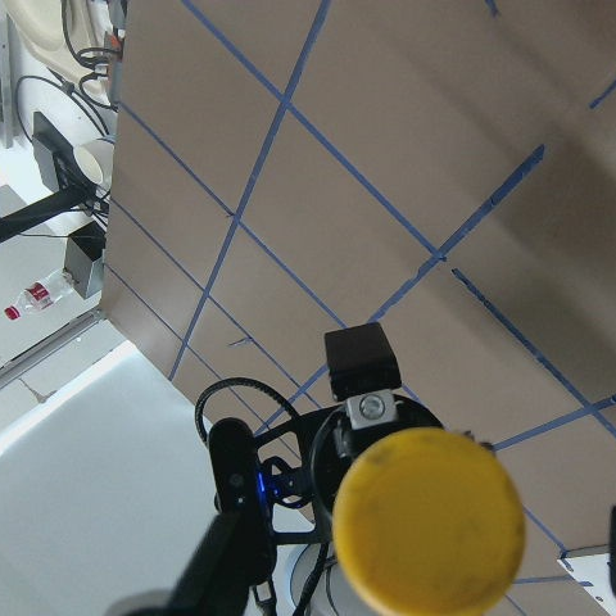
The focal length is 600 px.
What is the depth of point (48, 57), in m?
0.99
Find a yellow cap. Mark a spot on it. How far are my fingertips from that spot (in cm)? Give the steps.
Where the fingertips would meet: pixel (425, 522), depth ≈ 16.0 cm
Yellow cap: pixel (427, 516), depth ≈ 20.9 cm
Forward = object depth − fingertip depth = 20.9 − 16.0 = 4.9 cm
Right of the fingertips ≈ 0.5 cm
Down from the fingertips ≈ 1.5 cm
Total distance = √(forward² + right² + down²) = √(4.9² + 0.5² + 1.5²) = 5.1 cm
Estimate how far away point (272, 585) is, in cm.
49.3
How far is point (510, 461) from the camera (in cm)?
80.7
